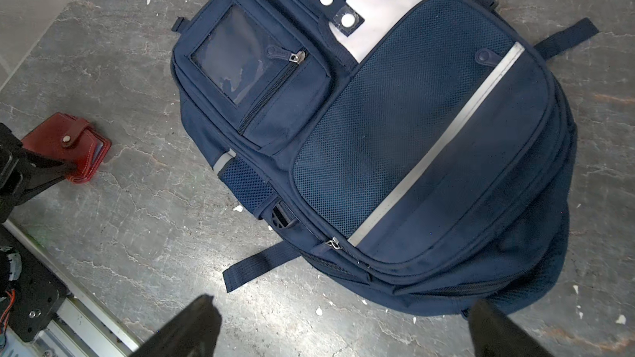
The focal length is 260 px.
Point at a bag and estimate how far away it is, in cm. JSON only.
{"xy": [377, 118], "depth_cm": 22.8}
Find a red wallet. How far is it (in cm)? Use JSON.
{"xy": [63, 139], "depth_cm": 37.9}
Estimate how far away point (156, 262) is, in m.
0.343
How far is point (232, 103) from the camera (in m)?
0.269
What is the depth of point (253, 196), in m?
0.302
